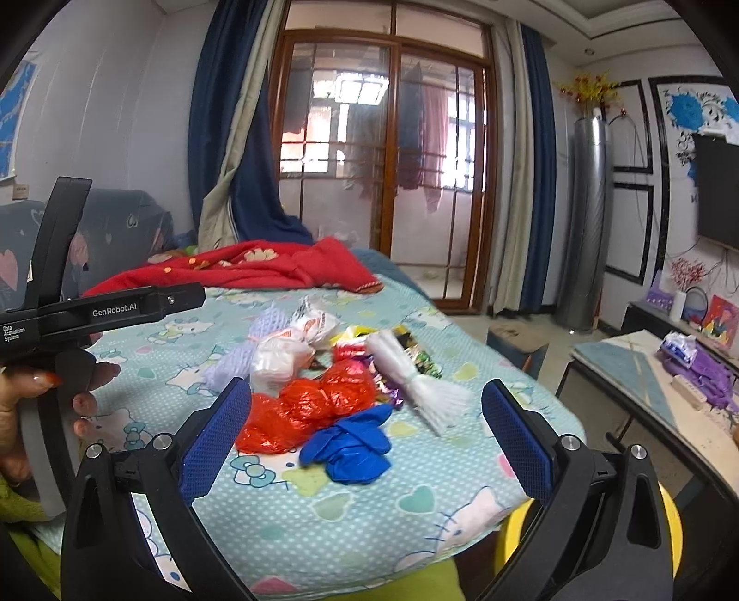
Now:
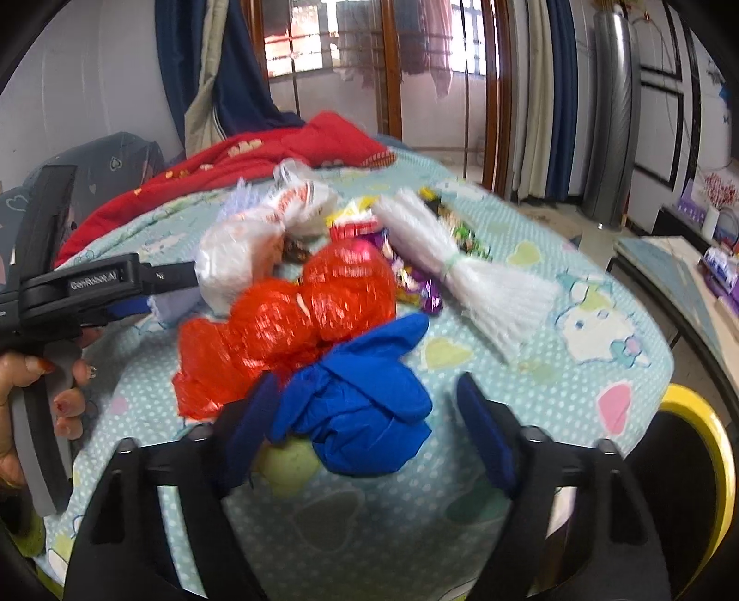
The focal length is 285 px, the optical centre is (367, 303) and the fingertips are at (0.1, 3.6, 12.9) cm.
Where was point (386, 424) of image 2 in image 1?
[368, 453]
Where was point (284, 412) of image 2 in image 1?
[312, 448]
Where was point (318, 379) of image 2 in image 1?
[334, 431]
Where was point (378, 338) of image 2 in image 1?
[365, 416]
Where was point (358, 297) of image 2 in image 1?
[355, 394]
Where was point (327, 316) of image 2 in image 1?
[339, 402]
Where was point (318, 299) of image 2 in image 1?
[334, 393]
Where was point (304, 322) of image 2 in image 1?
[326, 403]
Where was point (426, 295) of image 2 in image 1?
[393, 397]
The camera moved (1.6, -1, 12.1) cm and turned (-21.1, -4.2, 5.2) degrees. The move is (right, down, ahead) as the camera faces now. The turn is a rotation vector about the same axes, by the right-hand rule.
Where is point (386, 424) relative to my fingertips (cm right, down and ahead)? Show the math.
In image 1: (368, 453)
Lens distortion: too large to triangulate
Depth ≈ 10.1 cm
Right of the camera ≈ 0.7 cm
Down from the camera ≈ 4.6 cm
From the fingertips = (right, down, depth) - fingertips = (0.7, 4.6, 10.1) - (0.1, 3.6, 12.9) = (0.6, 1.0, -2.8) cm
If I closed now, would that point be between the fingertips? maybe
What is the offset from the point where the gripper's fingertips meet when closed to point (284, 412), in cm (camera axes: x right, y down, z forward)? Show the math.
In image 1: (312, 448)
Lens distortion: too large to triangulate
Depth ≈ 11.2 cm
Right of the camera ≈ -3.5 cm
Down from the camera ≈ 4.6 cm
From the fingertips = (right, down, depth) - fingertips = (-3.5, 4.6, 11.2) - (0.1, 3.6, 12.9) = (-3.6, 1.0, -1.7) cm
If I closed now, would that point be between the fingertips? maybe
